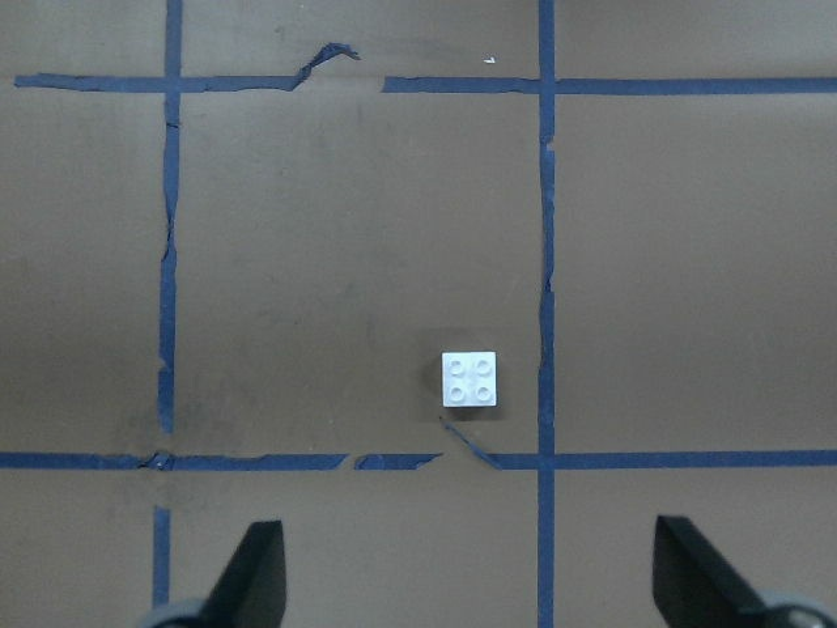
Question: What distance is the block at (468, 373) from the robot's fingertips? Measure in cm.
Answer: 20.1 centimetres.

